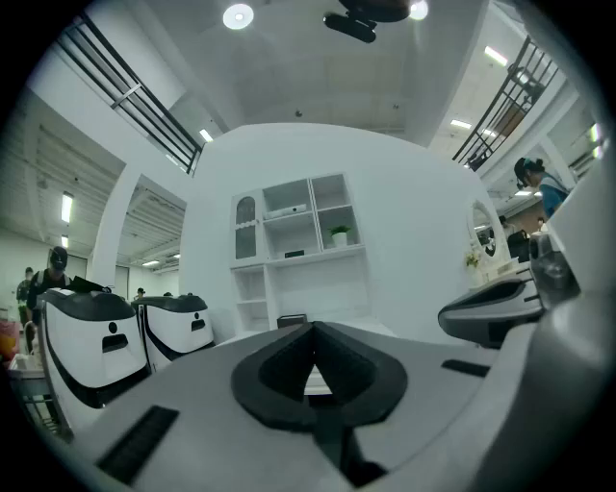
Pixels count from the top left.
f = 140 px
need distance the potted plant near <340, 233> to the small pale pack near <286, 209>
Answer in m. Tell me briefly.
Estimated: 0.43m.
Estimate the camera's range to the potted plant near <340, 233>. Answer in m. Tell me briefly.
0.96m from the camera.
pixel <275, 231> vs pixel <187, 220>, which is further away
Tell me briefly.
pixel <187, 220>
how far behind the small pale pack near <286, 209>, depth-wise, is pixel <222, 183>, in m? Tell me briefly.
It's 0.53m deeper.
